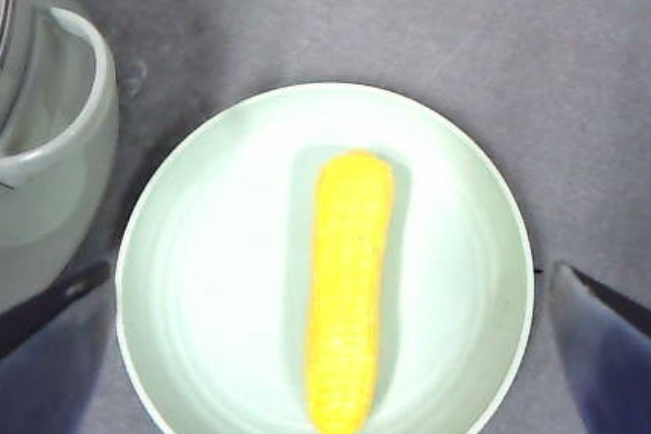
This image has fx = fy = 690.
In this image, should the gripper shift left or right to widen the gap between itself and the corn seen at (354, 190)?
left
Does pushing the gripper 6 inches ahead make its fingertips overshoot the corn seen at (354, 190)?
no
